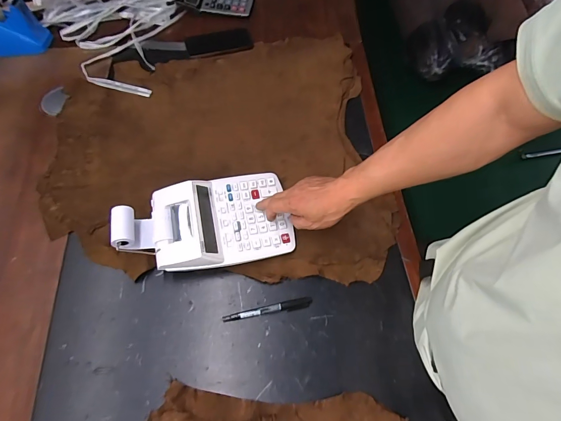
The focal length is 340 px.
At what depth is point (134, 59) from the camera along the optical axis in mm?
842

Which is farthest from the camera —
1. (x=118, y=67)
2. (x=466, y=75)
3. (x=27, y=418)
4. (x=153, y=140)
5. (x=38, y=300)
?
(x=466, y=75)

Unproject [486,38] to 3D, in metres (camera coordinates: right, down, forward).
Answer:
(1.006, -0.843, 1.678)

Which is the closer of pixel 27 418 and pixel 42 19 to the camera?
pixel 27 418

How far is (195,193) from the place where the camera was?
583mm

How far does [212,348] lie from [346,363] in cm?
20.1

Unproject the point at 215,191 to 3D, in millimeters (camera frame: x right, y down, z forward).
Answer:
(-116, -33, 607)

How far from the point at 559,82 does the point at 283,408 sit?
0.48 m

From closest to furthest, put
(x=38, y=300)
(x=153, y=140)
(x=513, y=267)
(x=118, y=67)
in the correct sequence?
(x=513, y=267) < (x=38, y=300) < (x=153, y=140) < (x=118, y=67)

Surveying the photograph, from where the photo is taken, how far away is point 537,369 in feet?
0.76

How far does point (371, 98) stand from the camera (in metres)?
0.76

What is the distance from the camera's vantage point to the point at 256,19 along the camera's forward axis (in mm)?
896

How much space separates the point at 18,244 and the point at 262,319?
17.47 inches

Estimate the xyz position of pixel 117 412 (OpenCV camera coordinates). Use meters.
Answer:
(-0.226, 0.280, 0.476)

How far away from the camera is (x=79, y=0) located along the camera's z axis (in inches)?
36.35

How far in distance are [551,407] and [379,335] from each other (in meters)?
0.32

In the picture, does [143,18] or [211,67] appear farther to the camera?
[143,18]

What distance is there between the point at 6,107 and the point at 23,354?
0.58m

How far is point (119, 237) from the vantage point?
51.6 cm

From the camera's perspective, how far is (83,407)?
48.1 centimetres

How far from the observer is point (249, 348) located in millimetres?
517

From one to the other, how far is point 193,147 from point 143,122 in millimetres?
132
